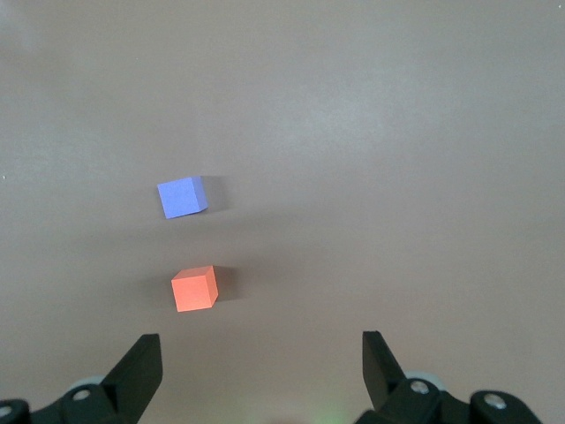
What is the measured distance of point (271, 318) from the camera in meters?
0.679

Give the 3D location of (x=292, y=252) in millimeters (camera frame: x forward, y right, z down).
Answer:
(654, 15, 74)

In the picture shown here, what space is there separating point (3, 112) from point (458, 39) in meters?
0.819

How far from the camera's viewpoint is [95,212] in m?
0.648

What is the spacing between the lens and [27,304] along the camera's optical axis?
0.684m

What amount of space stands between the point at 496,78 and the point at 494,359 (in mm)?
544

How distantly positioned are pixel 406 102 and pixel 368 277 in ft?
1.084

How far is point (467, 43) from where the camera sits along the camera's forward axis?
1.907 ft

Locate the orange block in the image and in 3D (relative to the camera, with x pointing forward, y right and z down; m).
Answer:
(194,288), at (0.606, -0.160, 0.133)

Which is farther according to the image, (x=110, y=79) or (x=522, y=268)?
(x=522, y=268)

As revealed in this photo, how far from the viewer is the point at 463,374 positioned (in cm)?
69.1

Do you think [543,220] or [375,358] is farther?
[543,220]

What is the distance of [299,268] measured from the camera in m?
0.659

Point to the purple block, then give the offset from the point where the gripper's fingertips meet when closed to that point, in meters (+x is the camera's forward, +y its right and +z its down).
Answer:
(182, 195), offset (0.408, -0.161, -0.089)

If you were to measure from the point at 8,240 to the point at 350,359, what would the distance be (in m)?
0.715

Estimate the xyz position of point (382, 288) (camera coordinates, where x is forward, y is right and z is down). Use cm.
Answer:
(66.3, 19.0, 14.6)

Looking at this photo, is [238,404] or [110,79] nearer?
[110,79]

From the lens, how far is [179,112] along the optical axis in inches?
24.09

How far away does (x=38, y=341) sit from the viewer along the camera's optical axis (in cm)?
69.8
